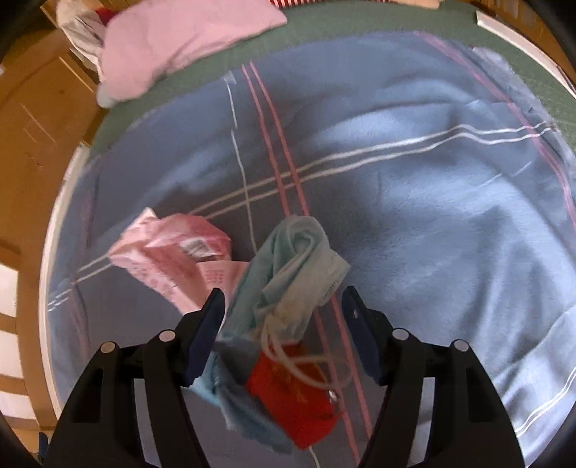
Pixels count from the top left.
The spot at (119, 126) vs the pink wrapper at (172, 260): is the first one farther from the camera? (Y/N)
Y.
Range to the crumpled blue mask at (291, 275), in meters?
Depth: 0.115 meters.
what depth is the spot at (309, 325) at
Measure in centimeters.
It's about 14.2 centimeters away.
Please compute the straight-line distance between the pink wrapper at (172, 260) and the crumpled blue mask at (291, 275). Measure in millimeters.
Estimated: 86 millimeters.
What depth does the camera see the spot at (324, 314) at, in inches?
I'd say 5.6 inches.
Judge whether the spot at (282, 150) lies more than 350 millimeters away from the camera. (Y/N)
N.
